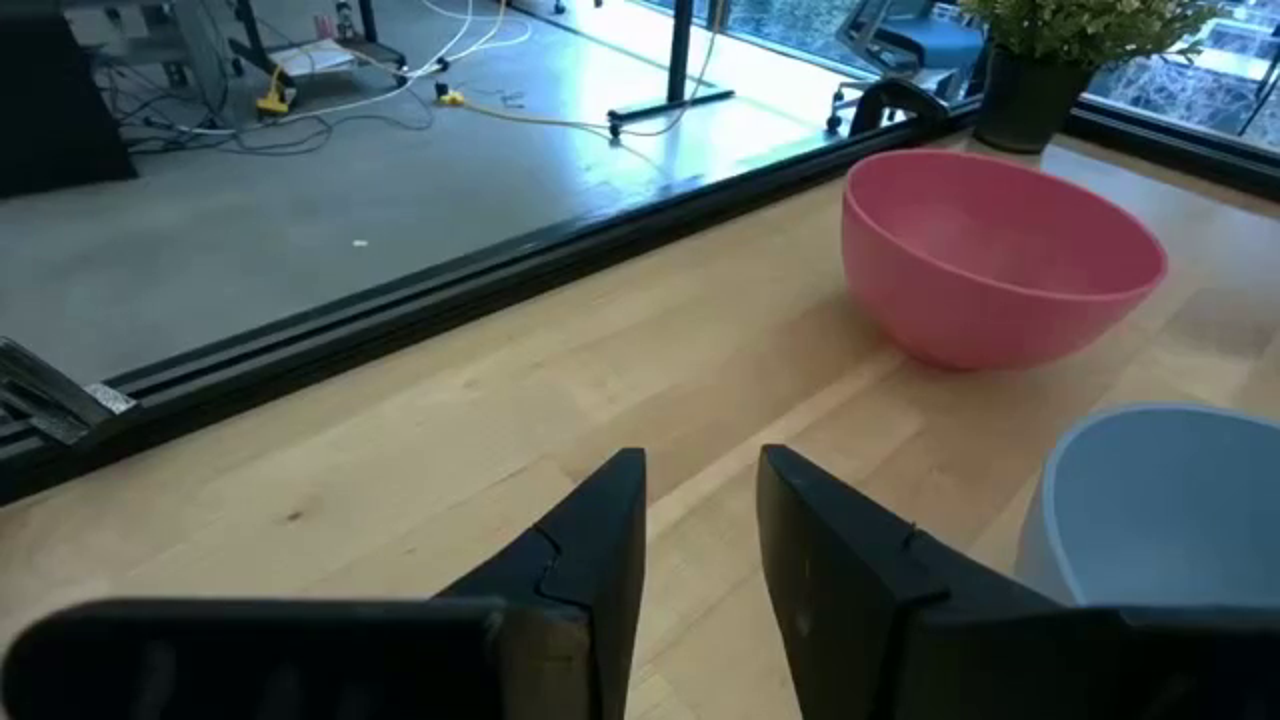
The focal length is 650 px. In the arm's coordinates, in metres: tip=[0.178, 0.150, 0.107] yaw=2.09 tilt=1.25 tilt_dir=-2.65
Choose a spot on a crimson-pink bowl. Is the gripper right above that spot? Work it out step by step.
Crimson-pink bowl: at (1003, 263)
Where the gripper would land: below the image
Gap right in the image ≈ 0.210 m
Gap up in the image ≈ 0.263 m
Image right, in the arm's axes = (cos(yaw), sin(yaw)) = (cos(2.09), sin(2.09)) = (-0.496, 0.868)
Image up, in the arm's axes = (-sin(yaw), cos(yaw)) = (-0.868, -0.496)
Move = gap right × image right + gap up × image up = 0.210 × (-0.496, 0.868) + 0.263 × (-0.868, -0.496) = (-0.332, 0.052) m
Goal = tip + move = (0.178, 0.150) + (-0.332, 0.052) = (-0.154, 0.202) m
Distance to move = √((-0.332)² + 0.052²) = 0.336 m
Lined up (within 0.02 m)? 0.336 ≥ 0.02, so no
